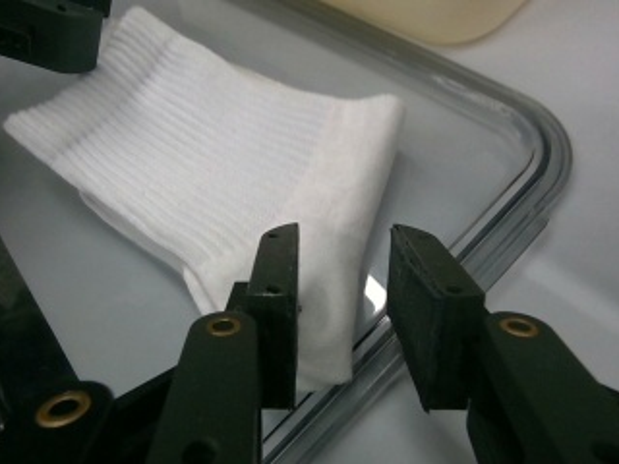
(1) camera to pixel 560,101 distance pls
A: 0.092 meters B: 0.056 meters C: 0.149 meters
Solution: C
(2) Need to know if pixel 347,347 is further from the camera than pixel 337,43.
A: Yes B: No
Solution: B
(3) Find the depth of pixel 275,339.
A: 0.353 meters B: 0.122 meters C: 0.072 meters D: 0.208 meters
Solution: C
